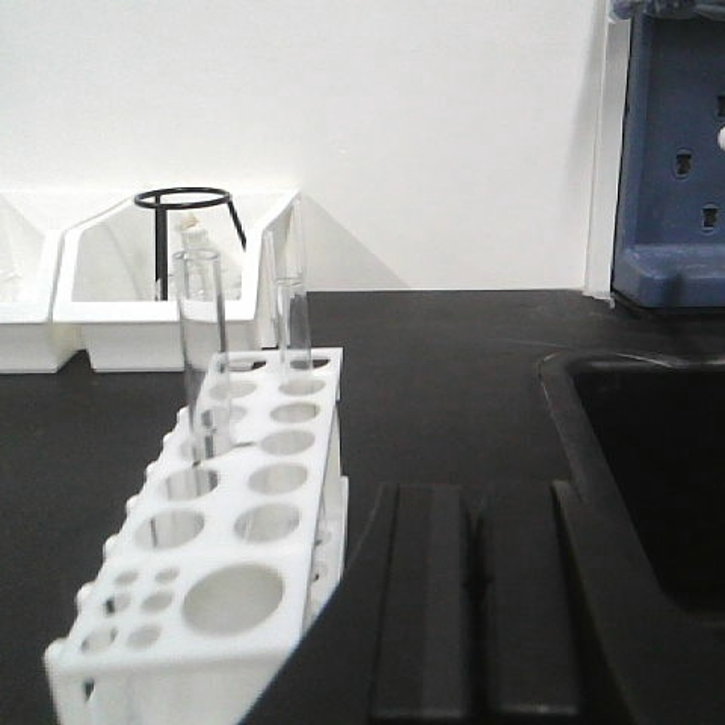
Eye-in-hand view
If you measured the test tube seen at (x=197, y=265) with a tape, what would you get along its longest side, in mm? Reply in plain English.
85 mm, roughly.
